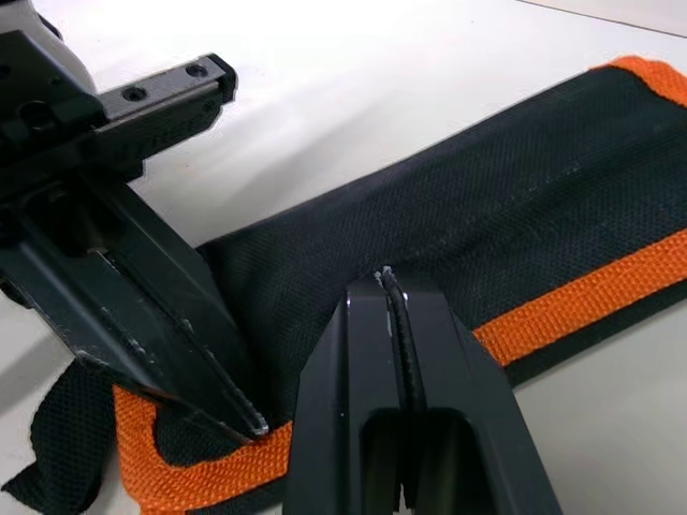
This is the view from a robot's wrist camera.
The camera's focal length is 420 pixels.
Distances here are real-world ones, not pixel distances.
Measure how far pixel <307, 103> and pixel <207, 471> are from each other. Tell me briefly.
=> Approximately 16.0 centimeters.
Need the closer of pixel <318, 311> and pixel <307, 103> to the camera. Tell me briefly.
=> Pixel <318, 311>, by the look of it.
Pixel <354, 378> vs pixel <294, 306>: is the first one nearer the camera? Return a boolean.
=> True
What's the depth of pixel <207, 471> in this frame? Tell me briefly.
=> Depth: 9.2 centimeters.
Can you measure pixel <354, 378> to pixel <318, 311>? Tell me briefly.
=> Approximately 4.3 centimeters.
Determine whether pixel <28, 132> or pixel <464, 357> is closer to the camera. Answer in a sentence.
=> It's pixel <464, 357>.
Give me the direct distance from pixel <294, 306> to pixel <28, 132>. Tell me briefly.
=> About 6.9 centimeters apart.
